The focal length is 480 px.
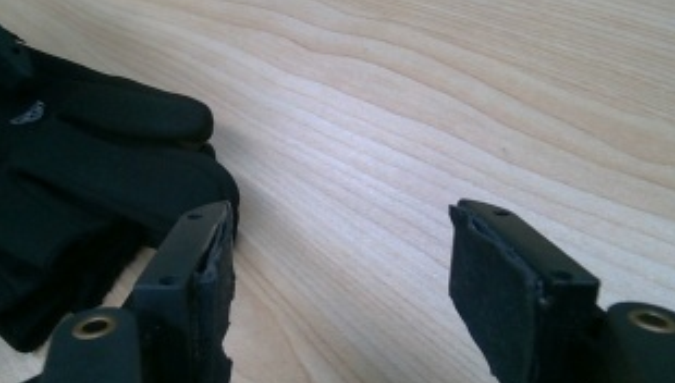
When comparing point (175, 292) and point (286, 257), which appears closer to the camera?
point (175, 292)

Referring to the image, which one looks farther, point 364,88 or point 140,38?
point 140,38

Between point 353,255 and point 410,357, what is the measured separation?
37mm

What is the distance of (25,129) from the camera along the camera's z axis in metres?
0.184

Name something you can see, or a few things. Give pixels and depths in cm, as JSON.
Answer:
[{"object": "small pale emblem", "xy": [27, 112], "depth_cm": 19.1}]

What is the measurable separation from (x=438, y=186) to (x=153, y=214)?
0.097 metres

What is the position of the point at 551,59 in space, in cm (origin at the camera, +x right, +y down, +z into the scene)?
(8.3, -5.1, 19.0)

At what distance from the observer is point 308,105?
0.643 ft

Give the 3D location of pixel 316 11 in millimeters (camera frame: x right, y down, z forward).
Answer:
(-10, -86, 228)

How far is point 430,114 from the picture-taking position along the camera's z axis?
185 millimetres

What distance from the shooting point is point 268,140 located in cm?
18.9

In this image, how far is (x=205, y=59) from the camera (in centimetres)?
22.1

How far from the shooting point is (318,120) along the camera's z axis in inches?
7.51

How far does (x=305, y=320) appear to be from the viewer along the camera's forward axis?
0.481ft

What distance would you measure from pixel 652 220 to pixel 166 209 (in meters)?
0.152

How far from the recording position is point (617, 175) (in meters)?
0.160

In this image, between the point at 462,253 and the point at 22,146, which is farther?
the point at 22,146
